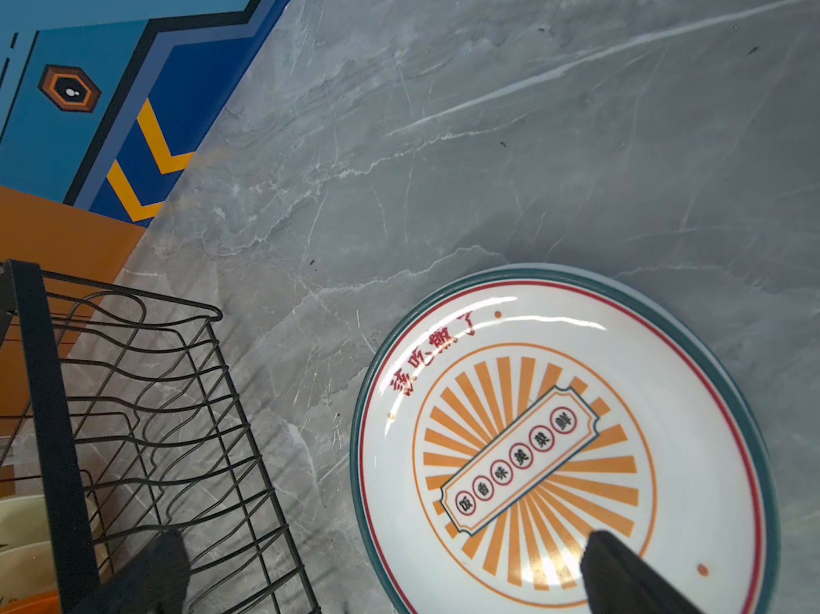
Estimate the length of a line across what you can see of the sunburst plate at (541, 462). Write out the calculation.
Actual size: about 18.0 cm
Edge pixels: (360, 526), (753, 419)
Size in pixels = sqrt((753 - 360)^2 + (526 - 419)^2) = 407 px
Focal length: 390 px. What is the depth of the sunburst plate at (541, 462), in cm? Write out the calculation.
Distance = focal length * actual size / size in pixels = 390 * 18.0 / 407 = 17.2 cm
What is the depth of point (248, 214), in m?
0.379
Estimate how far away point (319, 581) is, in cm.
29.0
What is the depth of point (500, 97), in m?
0.239
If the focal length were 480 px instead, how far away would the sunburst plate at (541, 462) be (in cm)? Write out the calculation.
Distance = focal length * actual size / size in pixels = 480 * 18.0 / 407 = 21.2 cm
